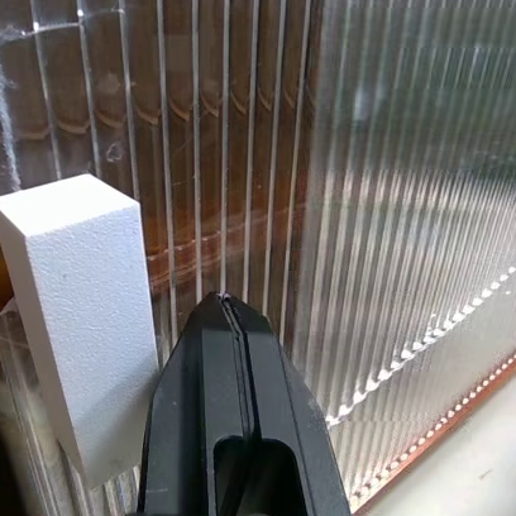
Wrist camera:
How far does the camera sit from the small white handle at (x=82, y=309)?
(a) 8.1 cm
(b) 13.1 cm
a
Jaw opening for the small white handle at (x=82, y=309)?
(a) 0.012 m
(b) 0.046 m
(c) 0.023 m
c
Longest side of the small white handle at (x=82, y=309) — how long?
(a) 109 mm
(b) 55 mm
b
